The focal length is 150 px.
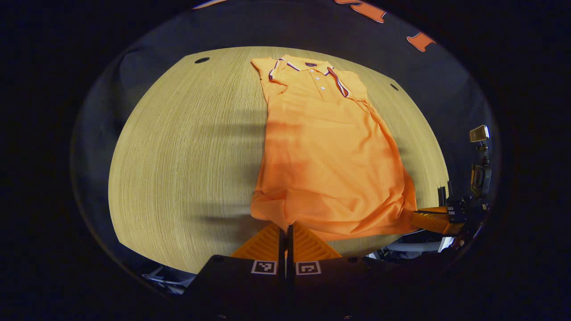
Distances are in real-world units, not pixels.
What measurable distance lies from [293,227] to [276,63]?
1.399ft

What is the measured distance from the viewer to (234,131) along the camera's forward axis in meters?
0.215

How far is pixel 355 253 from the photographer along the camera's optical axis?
16.3cm

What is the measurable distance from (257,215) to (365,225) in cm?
16.0

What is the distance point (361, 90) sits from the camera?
0.309m

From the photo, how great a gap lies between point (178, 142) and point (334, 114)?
29.9cm

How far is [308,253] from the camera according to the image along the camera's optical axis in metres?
0.086

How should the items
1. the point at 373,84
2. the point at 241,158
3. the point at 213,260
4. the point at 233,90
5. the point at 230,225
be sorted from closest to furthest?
the point at 213,260, the point at 230,225, the point at 241,158, the point at 233,90, the point at 373,84

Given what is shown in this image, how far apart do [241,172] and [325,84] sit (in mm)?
320

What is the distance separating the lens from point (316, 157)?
8.37 inches

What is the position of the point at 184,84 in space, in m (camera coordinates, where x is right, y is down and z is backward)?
(-0.276, -0.242, -0.256)

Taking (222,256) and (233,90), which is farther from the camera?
(233,90)

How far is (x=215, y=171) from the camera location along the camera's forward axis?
184 mm

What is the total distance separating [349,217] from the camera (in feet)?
0.582

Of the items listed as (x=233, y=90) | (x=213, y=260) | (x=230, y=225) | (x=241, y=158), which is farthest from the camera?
(x=233, y=90)

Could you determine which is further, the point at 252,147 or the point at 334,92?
the point at 334,92

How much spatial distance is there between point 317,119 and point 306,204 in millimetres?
171

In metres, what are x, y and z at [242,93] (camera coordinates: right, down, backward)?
(-0.089, -0.163, -0.253)

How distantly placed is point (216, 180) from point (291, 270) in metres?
0.160

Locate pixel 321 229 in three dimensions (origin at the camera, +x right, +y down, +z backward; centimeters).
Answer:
(4.8, 9.9, -16.5)

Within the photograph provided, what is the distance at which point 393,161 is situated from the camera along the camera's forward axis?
0.772 ft

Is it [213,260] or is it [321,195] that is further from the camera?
[321,195]

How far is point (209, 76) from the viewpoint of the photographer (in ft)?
0.899
